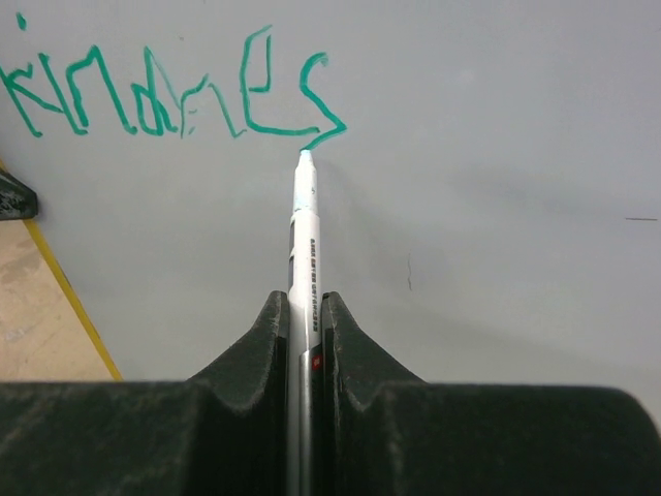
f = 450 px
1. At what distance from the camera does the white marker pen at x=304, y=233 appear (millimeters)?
147 mm
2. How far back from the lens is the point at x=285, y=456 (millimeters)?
98 mm
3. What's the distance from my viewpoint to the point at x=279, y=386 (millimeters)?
89 mm
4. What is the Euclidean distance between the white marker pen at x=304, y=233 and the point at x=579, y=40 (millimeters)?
105 mm
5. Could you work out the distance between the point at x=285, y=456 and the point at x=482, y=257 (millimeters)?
132 mm
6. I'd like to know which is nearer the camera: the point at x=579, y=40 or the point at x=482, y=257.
The point at x=579, y=40
